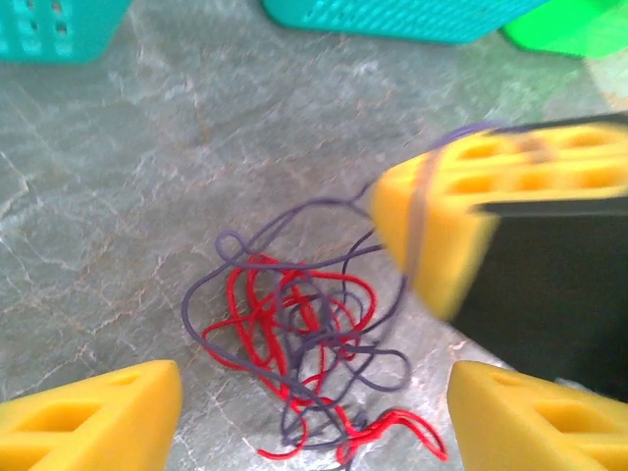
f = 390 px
In standard image coordinates, is the x value of the green basket near (585, 28) greater than half the image width? yes
If I push the green basket near (585, 28) from its right side, will it move away from the centre or toward the centre of the photo? toward the centre
If the camera pans steadily, which direction, left or right, makes the teal basket near (458, 22) drop out of view soonest? left
